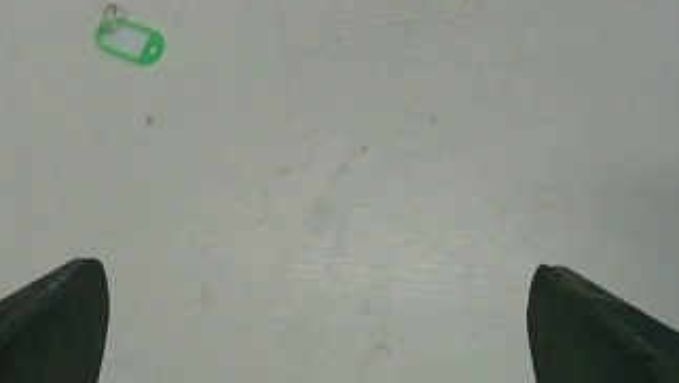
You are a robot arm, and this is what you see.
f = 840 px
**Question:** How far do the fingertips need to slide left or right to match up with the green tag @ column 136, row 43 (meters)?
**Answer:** Close to 0.11 m to the left.

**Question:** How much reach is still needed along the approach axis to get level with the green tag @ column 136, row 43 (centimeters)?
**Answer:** Around 30 cm forward.

